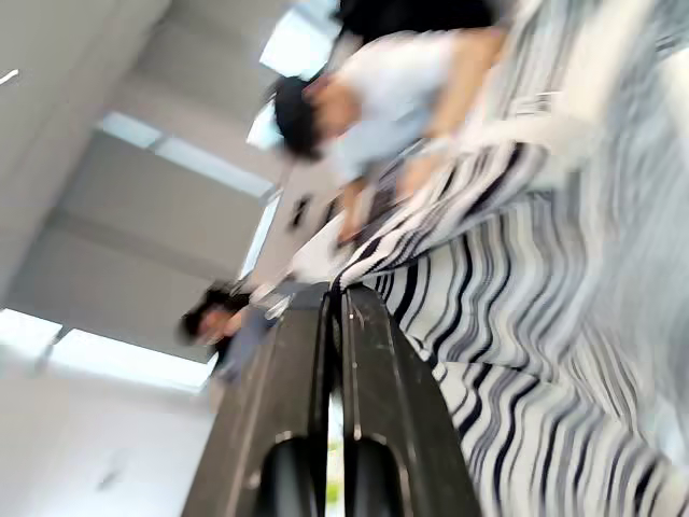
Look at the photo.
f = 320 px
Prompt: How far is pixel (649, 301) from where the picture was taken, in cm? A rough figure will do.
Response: Approx. 16 cm

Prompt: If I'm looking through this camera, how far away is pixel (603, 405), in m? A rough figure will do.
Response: Approx. 0.15 m

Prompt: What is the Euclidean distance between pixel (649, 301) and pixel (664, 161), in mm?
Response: Approx. 67 mm

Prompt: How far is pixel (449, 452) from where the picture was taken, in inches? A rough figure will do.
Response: Approx. 2 in

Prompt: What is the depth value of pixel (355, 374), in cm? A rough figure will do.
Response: Approx. 6 cm

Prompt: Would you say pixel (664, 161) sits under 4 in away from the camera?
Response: No

